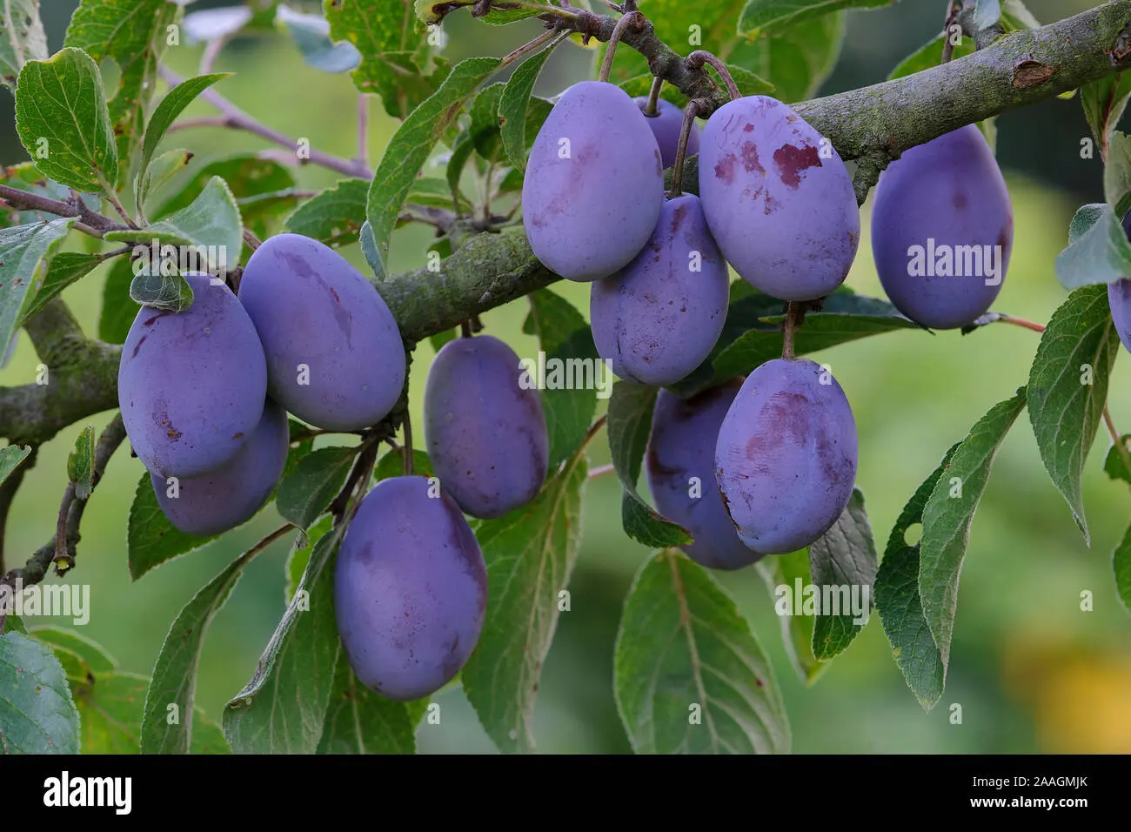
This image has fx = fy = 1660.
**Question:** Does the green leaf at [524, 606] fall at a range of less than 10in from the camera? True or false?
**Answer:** false

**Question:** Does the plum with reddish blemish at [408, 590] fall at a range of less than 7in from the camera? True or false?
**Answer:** false

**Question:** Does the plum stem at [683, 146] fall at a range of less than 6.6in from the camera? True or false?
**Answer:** false

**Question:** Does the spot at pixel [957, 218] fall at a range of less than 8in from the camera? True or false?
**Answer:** false

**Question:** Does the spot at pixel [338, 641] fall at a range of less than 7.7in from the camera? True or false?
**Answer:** false

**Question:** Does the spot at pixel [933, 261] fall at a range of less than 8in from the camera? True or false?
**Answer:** false

